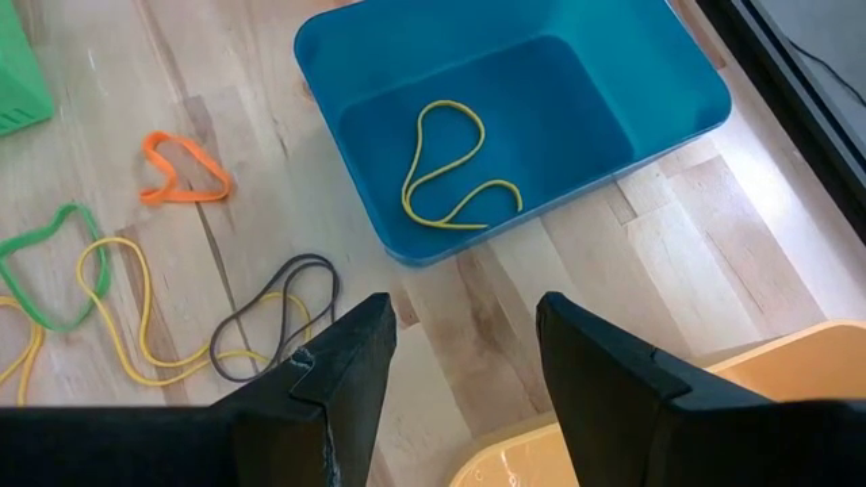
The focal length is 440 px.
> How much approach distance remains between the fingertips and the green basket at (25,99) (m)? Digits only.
0.142
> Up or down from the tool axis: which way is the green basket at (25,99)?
up
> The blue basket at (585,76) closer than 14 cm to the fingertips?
Nope.
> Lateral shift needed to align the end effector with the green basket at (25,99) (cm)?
left 22.1
